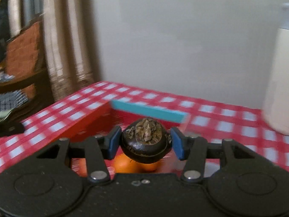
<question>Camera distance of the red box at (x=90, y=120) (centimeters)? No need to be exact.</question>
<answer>It's 27 cm away.</answer>
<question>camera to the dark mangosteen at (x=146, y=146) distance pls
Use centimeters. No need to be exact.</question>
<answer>That's 11 cm.</answer>
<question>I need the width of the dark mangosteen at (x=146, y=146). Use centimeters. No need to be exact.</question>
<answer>Close to 4 cm.</answer>
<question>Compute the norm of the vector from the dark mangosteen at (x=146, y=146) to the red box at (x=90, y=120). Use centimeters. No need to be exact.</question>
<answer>Close to 19 cm.</answer>
